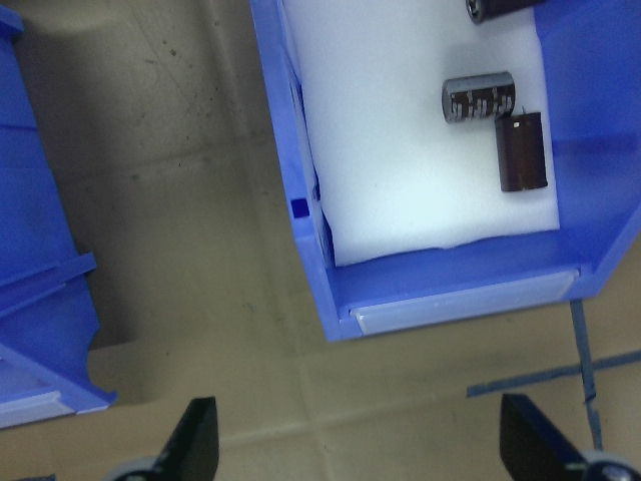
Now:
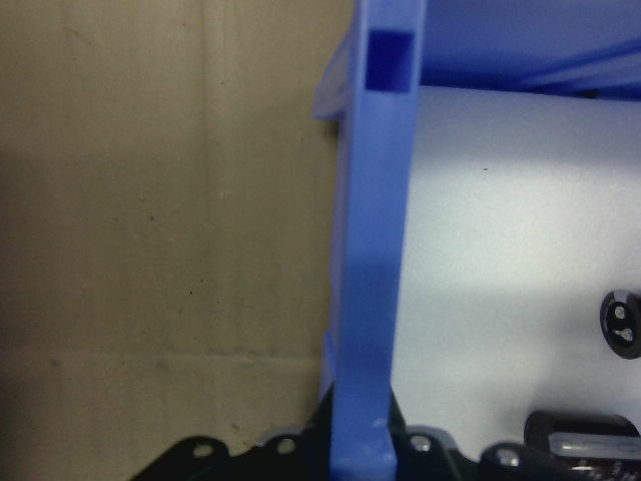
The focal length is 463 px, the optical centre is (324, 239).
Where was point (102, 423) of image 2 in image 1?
[188, 242]
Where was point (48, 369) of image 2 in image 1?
[145, 207]
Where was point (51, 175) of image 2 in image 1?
[126, 65]
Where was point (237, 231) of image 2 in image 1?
[254, 77]
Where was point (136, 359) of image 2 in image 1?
[203, 187]
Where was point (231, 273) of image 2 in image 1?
[256, 108]
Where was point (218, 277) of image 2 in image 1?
[247, 113]
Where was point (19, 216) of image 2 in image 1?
[110, 99]
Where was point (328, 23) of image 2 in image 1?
out of view
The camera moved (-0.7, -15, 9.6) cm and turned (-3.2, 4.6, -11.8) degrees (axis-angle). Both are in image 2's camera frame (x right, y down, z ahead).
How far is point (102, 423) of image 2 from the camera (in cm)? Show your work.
In image 1: (188, 242)
Lens distortion: small
Without the rotation = (188, 242) rotated by (3.2, -4.6, 11.8) degrees = (151, 183)
Disparity in y = 183 - 423 = -240 px
Pixels from centre = 183 - 239 = -56 px
Depth = (focal length × move down - pixels from centre × move ahead) / disparity = (463 × (-15) - (-56) × 9.6) / (-240) = (-6945 - (-537.6)) / (-240) = -6407.4 / (-240) = 26.7 cm
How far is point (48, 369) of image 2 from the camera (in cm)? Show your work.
In image 1: (145, 207)
Lens distortion: small
Without the rotation = (145, 207) rotated by (3.2, -4.6, 11.8) degrees = (113, 138)
Disparity in y = 138 - 369 = -231 px
Pixels from centre = 138 - 239 = -101 px
Depth = (focal length × move down - pixels from centre × move ahead) / disparity = (463 × (-15) - (-101) × 9.6) / (-231) = (-6945 - (-969.6)) / (-231) = -5975.4 / (-231) = 25.9 cm
